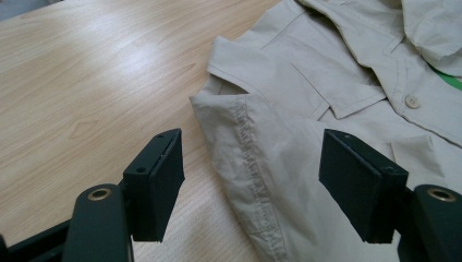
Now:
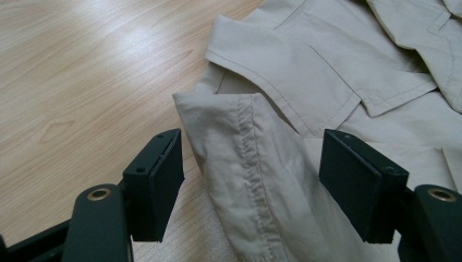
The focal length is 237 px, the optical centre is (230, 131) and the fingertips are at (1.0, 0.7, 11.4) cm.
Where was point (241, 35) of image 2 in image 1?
[236, 53]
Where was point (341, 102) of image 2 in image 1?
[314, 107]
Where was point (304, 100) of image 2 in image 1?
[285, 106]
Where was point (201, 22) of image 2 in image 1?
[201, 39]
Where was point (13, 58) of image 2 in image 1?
[39, 67]
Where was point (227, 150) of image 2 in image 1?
[230, 138]
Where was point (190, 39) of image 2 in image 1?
[192, 54]
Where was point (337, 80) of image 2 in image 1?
[311, 90]
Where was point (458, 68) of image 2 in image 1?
[400, 82]
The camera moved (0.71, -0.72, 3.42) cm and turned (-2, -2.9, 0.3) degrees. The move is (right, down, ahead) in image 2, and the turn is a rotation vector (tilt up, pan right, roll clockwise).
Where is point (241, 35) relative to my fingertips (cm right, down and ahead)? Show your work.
Match in image 1: (236, 53)
Lens distortion: small
Without the rotation = (236, 53) rotated by (2, 2.9, -0.3) degrees = (248, 43)
Parallax in y = 43 − 35 = 8 px, too small to triangulate
Depth ≈ 14.7 cm
Right of the camera = (x − centre x) × depth ÷ focal length = (241 − 230) × 14.7 ÷ 237 = 0.7 cm
Down from the camera = (y − centre y) × depth ÷ focal length = (35 − 131) × 14.7 ÷ 237 = -6.0 cm
Offset = (right, down, depth) − fingertips = (0.7, -6.0, 14.7) − (1.0, 0.7, 11.4) = (-0.3, -6.7, 3.3) cm
Between the fingers? no
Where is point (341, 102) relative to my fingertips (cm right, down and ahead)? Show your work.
Match in image 1: (314, 107)
Lens distortion: small
Without the rotation = (314, 107) rotated by (2, 2.9, -0.3) degrees = (328, 98)
Parallax in x = 328 − 341 = -13 px
Pixels from centre = 328 − 230 = 98 px
Depth = (focal length × move right − pixels from centre × move ahead) ÷ parallax = (237 × 0.71 − 98 × 3.42) ÷ (-13) = (168.27 − 335.16) ÷ (-13) = -166.89 ÷ (-13) = 12.8 cm
Right of the camera = (x − centre x) × depth ÷ focal length = (341 − 230) × 12.8 ÷ 237 = 6.0 cm
Down from the camera = (y − centre y) × depth ÷ focal length = (102 − 131) × 12.8 ÷ 237 = -1.6 cm
Offset = (right, down, depth) − fingertips = (6.0, -1.6, 12.8) − (1.0, 0.7, 11.4) = (5.0, -2.3, 1.4) cm
Between the fingers? no
